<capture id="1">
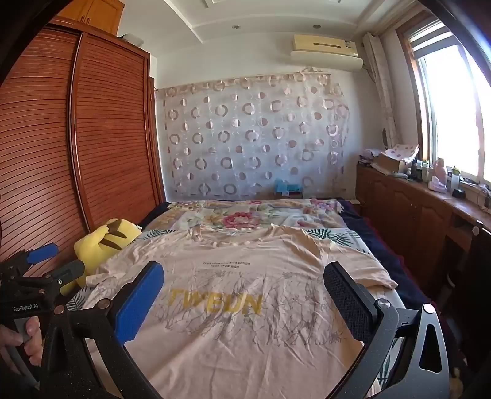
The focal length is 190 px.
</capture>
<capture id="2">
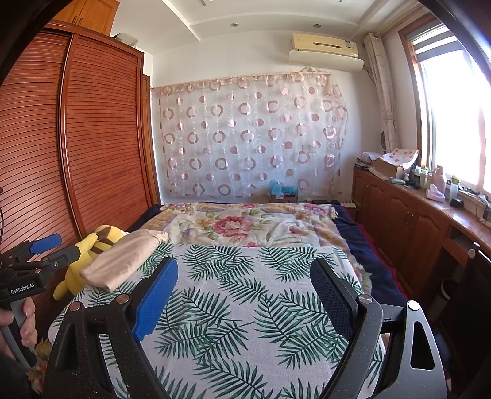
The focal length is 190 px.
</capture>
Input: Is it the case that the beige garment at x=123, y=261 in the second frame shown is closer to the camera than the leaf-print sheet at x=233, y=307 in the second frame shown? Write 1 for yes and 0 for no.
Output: 0
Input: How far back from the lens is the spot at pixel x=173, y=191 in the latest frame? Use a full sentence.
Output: The camera sees the spot at pixel x=173, y=191 in the latest frame at a depth of 2242 mm.
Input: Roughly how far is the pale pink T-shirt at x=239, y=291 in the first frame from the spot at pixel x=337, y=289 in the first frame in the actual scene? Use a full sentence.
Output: The direct distance between the pale pink T-shirt at x=239, y=291 in the first frame and the spot at pixel x=337, y=289 in the first frame works out to 257 mm.
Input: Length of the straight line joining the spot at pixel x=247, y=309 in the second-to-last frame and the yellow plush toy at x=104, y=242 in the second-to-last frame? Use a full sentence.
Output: The 3D distance between the spot at pixel x=247, y=309 in the second-to-last frame and the yellow plush toy at x=104, y=242 in the second-to-last frame comes to 621 mm.
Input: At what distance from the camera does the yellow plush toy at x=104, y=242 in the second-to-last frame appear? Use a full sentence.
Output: The yellow plush toy at x=104, y=242 in the second-to-last frame sits 580 mm from the camera.
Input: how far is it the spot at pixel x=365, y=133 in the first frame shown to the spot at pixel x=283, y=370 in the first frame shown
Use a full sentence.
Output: The 3D distance between the spot at pixel x=365, y=133 in the first frame shown and the spot at pixel x=283, y=370 in the first frame shown comes to 2358 mm.
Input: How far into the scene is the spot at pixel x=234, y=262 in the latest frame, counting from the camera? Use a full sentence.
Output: The range from the camera to the spot at pixel x=234, y=262 in the latest frame is 447 mm.
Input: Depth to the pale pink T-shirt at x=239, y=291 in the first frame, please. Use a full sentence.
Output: The camera depth at the pale pink T-shirt at x=239, y=291 in the first frame is 314 mm.
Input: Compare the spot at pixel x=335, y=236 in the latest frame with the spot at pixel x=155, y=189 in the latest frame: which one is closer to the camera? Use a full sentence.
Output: The spot at pixel x=335, y=236 in the latest frame and the spot at pixel x=155, y=189 in the latest frame differ in depth, and the closer of them is the spot at pixel x=335, y=236 in the latest frame.
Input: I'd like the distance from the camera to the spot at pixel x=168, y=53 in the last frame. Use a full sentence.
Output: From where the picture was taken, the spot at pixel x=168, y=53 in the last frame is about 1652 mm away.
